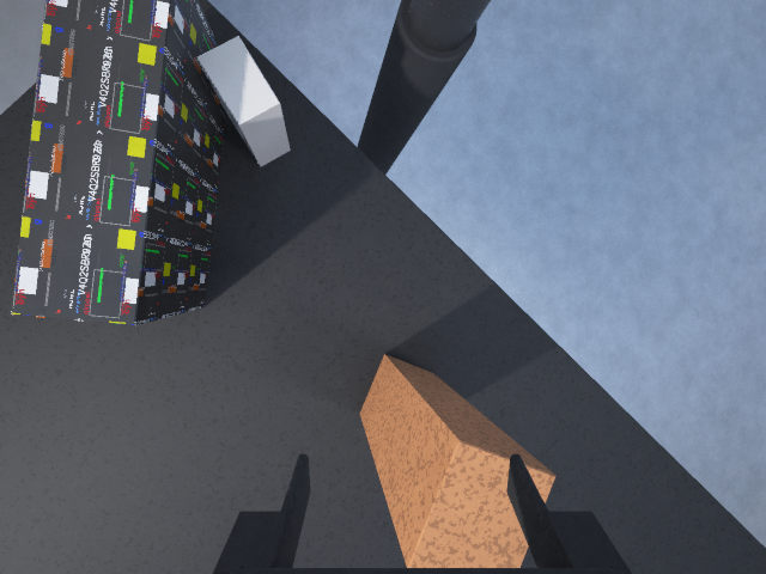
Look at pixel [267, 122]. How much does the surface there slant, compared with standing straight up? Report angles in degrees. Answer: 0 deg
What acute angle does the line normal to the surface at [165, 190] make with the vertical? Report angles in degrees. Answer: 90 deg
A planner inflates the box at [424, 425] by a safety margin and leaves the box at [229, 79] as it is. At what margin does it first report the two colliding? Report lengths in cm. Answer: 24.4 centimetres
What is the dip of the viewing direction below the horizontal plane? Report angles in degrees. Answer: 80 deg
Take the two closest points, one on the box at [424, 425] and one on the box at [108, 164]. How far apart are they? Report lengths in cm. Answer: 19.8 centimetres
